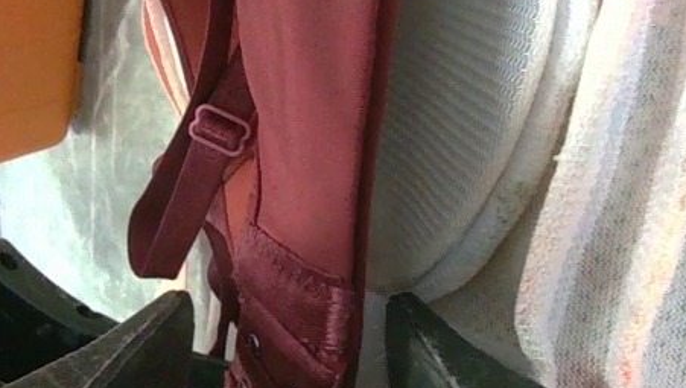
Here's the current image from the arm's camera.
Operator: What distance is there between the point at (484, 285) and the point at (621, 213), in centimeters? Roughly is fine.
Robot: The point at (621, 213) lies at a distance from the point at (484, 285) of about 3 centimeters.
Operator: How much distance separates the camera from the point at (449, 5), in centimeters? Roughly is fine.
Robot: The range from the camera to the point at (449, 5) is 12 centimeters.
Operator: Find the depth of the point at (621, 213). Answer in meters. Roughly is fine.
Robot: From where the picture was taken, the point at (621, 213) is about 0.11 meters away.
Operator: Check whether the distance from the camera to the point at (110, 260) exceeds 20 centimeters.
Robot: Yes
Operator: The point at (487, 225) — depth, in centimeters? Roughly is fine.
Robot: Seen from the camera, the point at (487, 225) lies at a depth of 12 centimeters.
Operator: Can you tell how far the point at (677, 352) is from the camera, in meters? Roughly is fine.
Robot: The point at (677, 352) is at a depth of 0.12 meters.
